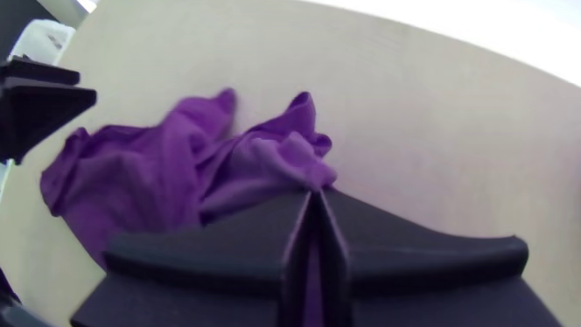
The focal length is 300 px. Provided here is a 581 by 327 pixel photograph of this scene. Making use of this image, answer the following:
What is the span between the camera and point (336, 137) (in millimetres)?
290

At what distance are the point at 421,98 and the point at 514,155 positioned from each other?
11.8 cm

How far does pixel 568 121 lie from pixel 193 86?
1.481 feet

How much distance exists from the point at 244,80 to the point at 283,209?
0.914 feet

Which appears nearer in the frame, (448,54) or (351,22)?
(448,54)

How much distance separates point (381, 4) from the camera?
15.66 inches

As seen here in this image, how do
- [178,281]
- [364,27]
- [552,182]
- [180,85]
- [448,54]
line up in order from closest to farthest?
[178,281] < [552,182] < [448,54] < [364,27] < [180,85]

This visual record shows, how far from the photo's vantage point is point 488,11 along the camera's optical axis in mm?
309

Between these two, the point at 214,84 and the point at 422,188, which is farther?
the point at 214,84

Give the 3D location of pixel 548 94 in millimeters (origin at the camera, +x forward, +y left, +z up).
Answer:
(242, -292, 65)

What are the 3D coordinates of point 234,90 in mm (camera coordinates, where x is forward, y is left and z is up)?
(329, 65, 81)

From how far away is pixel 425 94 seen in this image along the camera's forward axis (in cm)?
28.0

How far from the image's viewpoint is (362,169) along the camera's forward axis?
0.277m

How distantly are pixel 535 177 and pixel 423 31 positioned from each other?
209mm

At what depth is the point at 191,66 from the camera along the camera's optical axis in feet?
1.169

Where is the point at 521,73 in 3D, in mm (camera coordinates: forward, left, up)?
(257, -264, 94)

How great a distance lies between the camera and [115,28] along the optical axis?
1.399 feet

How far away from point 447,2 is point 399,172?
267 millimetres

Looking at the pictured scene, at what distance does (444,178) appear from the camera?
10.07 inches

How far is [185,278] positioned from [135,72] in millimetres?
425

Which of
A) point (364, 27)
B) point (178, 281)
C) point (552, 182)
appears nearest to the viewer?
point (178, 281)

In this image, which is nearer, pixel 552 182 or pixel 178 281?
pixel 178 281

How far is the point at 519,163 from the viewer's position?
0.782 feet
